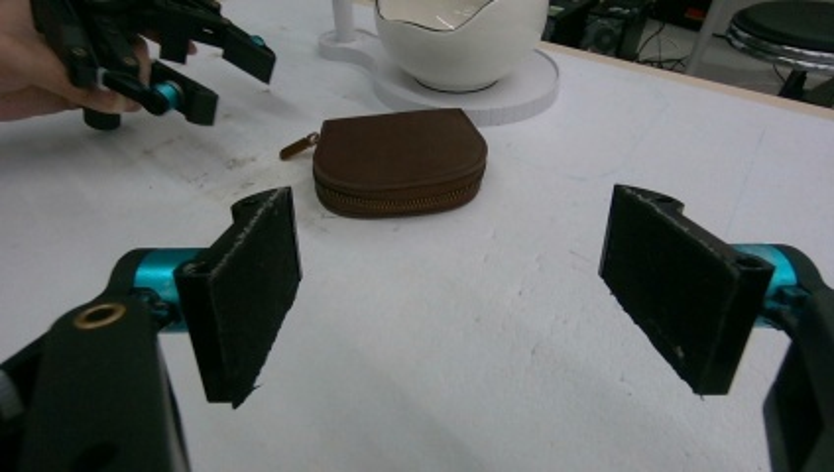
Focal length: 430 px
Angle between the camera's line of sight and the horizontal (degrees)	43
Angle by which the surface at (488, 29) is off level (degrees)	83
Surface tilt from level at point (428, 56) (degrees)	69
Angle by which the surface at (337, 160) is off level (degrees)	1
